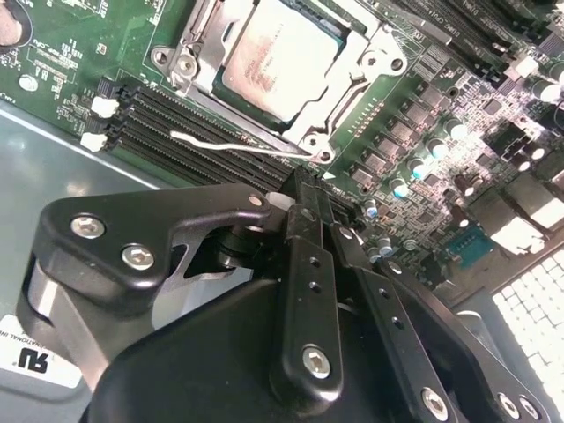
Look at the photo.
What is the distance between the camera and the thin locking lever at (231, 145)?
Approximately 184 millimetres.
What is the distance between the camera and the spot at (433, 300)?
Approximately 107 millimetres.
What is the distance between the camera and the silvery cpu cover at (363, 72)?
Approximately 159 millimetres.
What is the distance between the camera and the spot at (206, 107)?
Approximately 176 millimetres.
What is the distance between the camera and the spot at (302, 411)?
Approximately 59 millimetres.
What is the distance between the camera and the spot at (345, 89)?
Approximately 163 millimetres.
